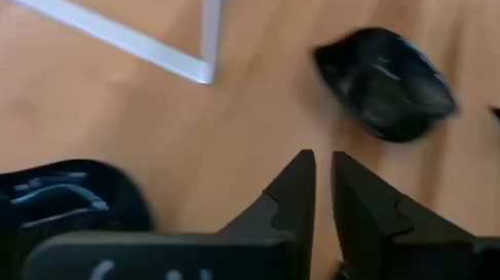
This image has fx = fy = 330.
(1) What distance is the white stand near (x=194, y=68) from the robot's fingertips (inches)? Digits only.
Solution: 6.0
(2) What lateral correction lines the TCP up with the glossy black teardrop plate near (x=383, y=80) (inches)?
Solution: right 2.0
